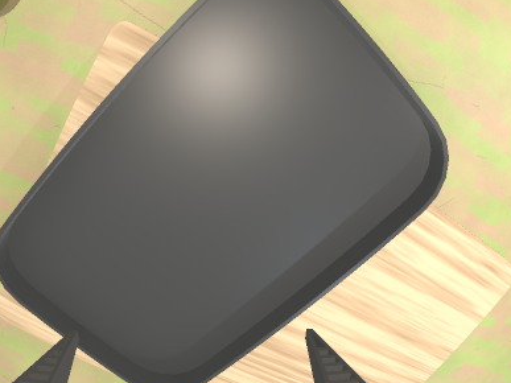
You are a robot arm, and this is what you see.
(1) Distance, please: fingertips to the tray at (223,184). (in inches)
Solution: 4.8 inches
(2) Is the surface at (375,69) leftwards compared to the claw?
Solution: nope
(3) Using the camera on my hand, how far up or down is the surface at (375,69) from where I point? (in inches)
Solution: up 3.4 inches
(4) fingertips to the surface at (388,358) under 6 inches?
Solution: nope
